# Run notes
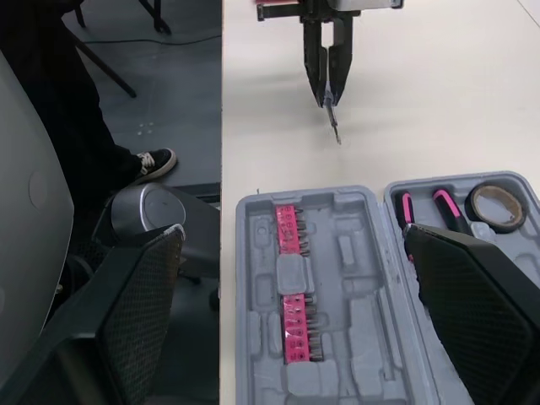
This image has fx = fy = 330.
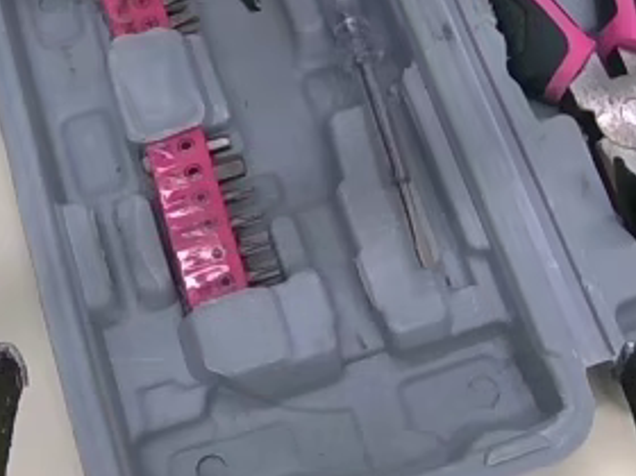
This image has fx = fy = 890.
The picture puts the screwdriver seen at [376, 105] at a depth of 244 mm.
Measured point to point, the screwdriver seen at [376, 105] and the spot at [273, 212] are 40 mm apart.
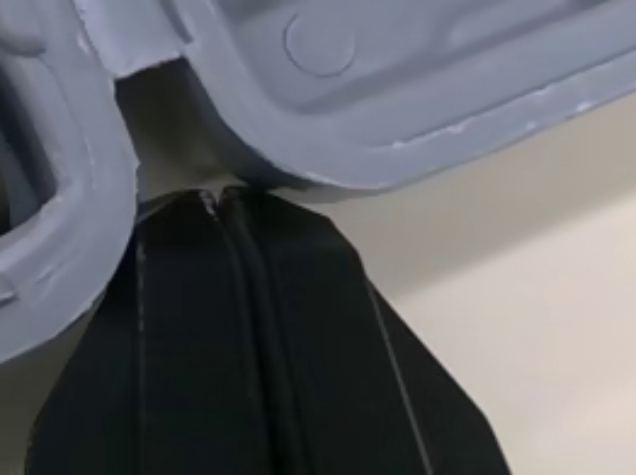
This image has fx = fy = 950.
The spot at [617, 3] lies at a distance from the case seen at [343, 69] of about 29 mm.
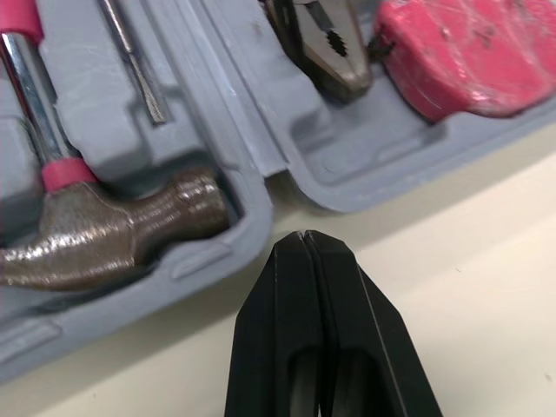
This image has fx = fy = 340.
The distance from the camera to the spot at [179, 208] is 91 mm.
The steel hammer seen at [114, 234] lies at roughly 88 mm from the camera.
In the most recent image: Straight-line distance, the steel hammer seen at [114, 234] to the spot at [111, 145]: 26 mm.
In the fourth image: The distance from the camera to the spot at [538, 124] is 110 mm.
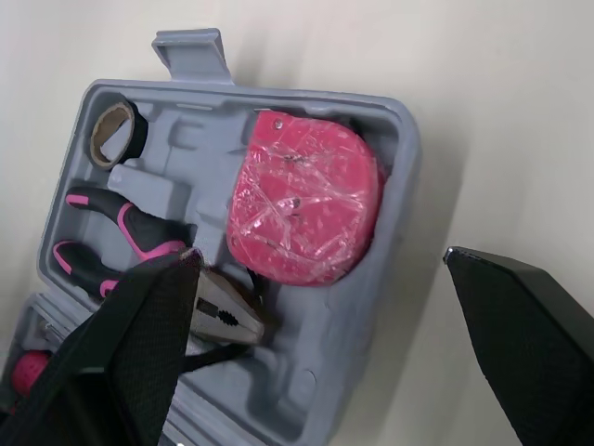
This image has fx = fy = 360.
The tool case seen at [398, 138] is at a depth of 113 mm.
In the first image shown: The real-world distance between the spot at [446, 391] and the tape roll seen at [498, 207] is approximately 153 mm.
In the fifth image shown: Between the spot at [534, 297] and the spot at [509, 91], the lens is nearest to the spot at [534, 297].
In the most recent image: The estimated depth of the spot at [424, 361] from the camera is 114 mm.
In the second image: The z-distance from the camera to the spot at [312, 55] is 252 mm.
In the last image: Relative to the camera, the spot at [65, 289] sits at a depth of 200 mm.
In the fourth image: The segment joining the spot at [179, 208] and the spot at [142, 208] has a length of 10 mm.
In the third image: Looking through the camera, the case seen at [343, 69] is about 108 mm away.
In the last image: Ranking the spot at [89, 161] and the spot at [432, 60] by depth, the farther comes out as the spot at [89, 161].
